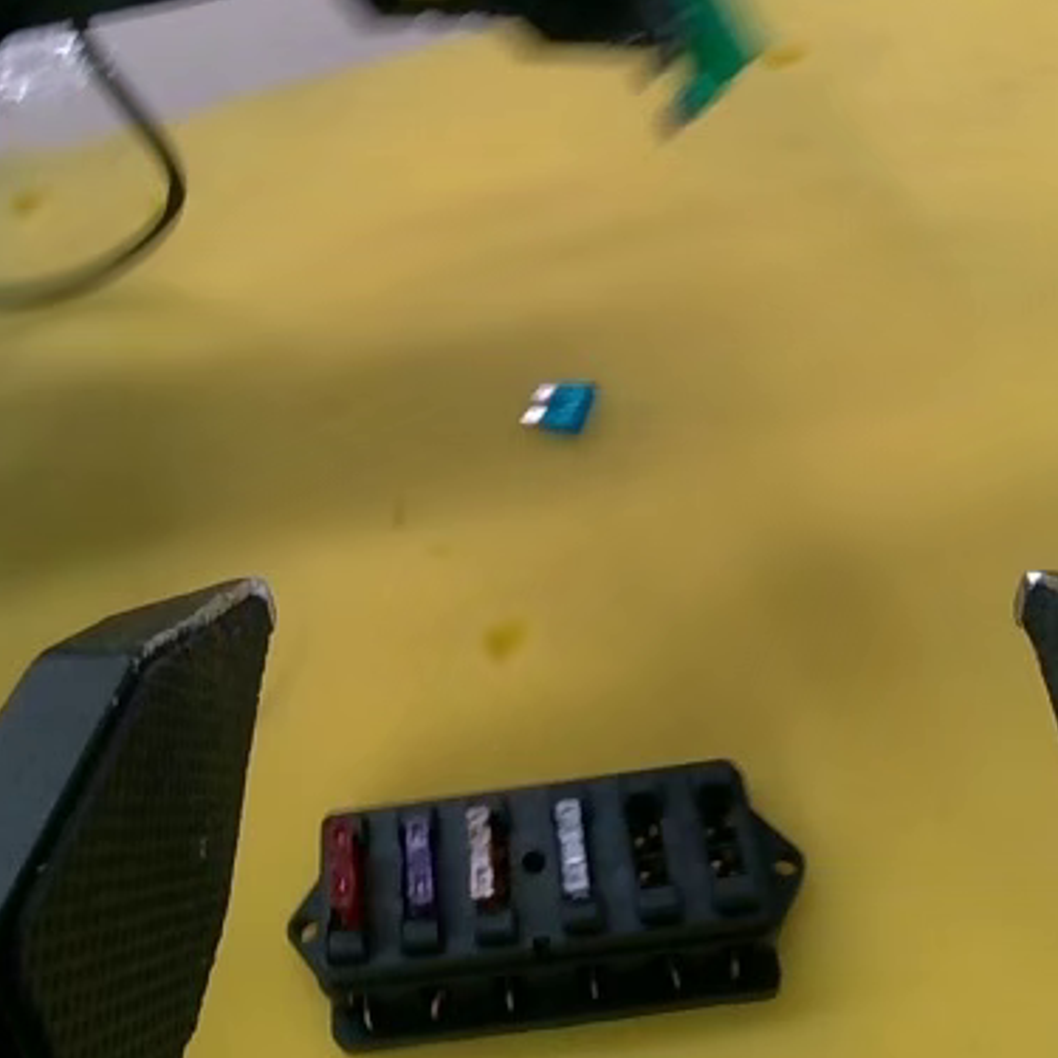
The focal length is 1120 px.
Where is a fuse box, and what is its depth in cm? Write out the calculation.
Pixel: (557, 901)
Endpoints: (288, 936), (803, 870)
Apparent span = √((803 - 288)² + (936 - 870)²) = 519 px
Real span ≈ 10.8 cm
Depth = focal length × real span / apparent span = 1120 × 10.8 / 519 = 23.3 cm
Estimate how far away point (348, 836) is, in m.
0.221
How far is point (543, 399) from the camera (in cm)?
32.9
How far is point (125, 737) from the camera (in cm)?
6.9
